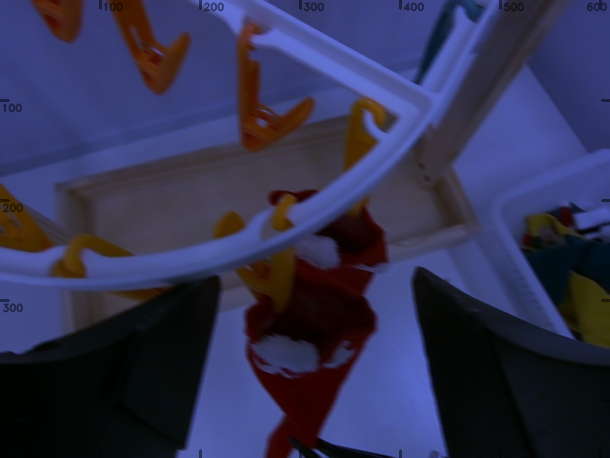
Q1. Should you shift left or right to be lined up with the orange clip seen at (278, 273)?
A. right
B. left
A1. B.

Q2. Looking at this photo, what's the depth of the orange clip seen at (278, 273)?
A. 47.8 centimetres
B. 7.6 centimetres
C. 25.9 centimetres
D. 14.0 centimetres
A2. D.

